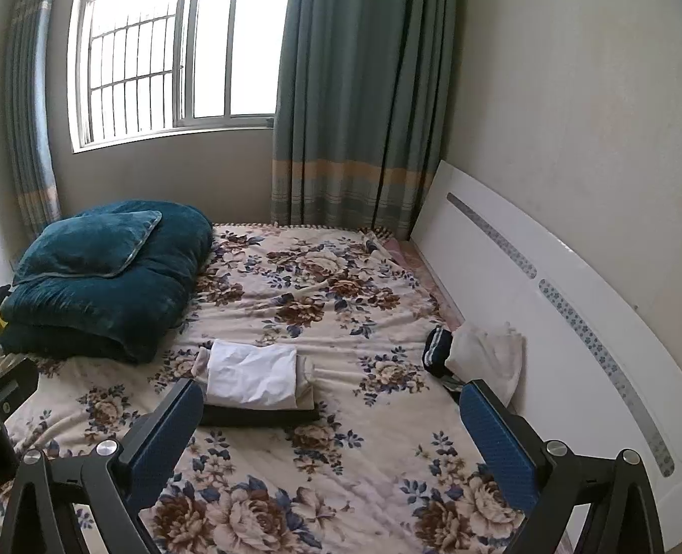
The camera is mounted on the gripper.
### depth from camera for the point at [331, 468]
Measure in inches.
27.2 inches

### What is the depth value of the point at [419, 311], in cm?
125.4 centimeters

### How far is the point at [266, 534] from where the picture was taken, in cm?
51.6 centimeters

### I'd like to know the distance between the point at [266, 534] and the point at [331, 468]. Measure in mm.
247 millimeters

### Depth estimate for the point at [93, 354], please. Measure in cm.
77.9 centimeters

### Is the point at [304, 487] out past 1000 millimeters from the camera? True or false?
False

